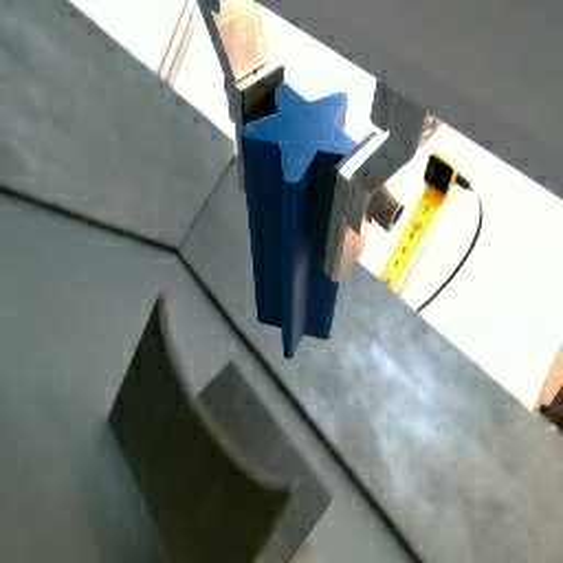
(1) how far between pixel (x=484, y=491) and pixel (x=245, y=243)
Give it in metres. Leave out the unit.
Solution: 0.387
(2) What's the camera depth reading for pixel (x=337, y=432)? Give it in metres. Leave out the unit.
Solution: 0.382
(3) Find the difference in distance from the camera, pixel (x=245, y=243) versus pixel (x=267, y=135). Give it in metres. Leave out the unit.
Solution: 0.419
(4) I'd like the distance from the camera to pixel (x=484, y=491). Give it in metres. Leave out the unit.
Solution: 0.348
